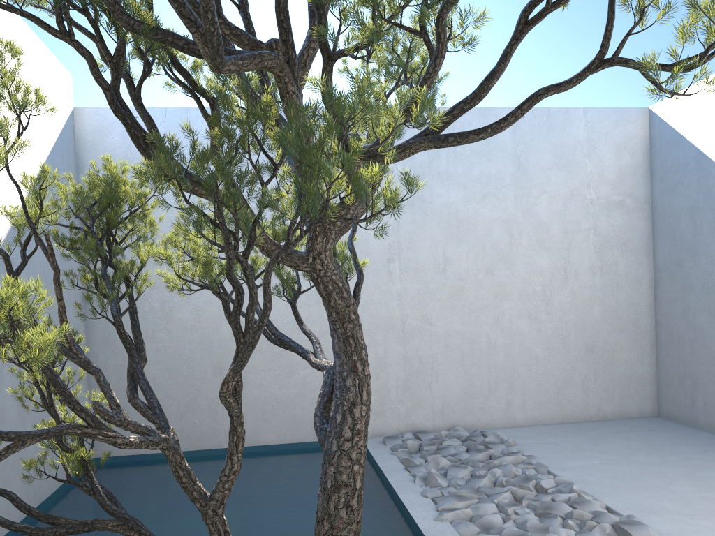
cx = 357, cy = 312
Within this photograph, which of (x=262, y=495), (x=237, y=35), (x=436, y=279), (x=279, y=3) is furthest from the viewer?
(x=436, y=279)

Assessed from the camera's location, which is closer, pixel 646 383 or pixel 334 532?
pixel 334 532

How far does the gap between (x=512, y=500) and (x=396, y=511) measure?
65cm

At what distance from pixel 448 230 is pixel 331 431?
340cm

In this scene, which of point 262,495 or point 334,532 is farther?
point 262,495

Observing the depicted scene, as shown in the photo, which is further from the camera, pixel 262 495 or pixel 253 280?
pixel 262 495

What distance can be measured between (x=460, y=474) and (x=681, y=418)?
2483mm

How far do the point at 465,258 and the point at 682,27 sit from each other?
398 cm

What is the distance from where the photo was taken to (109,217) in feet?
8.17

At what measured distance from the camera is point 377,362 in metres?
5.18

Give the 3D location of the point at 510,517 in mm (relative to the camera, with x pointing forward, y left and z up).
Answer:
(3163, -785, -1049)

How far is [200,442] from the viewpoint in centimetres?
499

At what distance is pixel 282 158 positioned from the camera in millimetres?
1632

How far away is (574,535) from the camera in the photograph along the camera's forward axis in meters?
2.91

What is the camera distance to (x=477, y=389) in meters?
5.31

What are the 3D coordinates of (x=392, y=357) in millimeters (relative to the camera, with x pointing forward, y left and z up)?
(5201, -297, -378)

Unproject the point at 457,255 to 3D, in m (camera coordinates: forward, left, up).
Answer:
(5.26, -0.85, 0.49)

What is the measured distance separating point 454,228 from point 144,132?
381cm

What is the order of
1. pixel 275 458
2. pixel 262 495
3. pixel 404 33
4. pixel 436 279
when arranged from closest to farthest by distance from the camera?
1. pixel 404 33
2. pixel 262 495
3. pixel 275 458
4. pixel 436 279

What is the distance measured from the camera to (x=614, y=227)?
5454mm

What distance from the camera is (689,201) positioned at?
501 cm

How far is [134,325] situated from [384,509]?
6.13 ft

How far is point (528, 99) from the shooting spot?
147 centimetres
